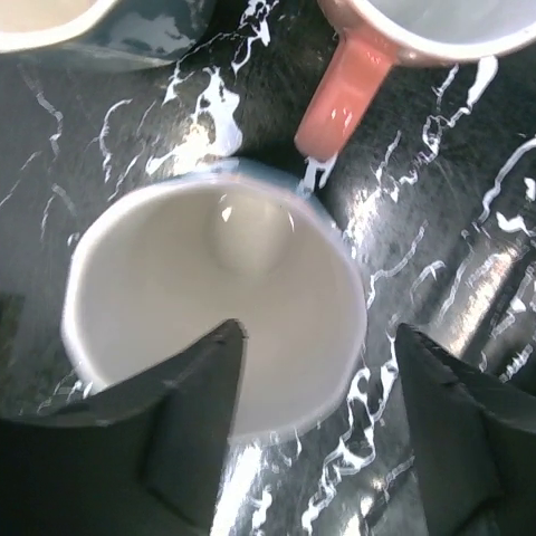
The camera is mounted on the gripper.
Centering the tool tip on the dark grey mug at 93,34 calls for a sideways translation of 51 mm left.
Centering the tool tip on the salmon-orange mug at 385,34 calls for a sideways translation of 16 mm right.
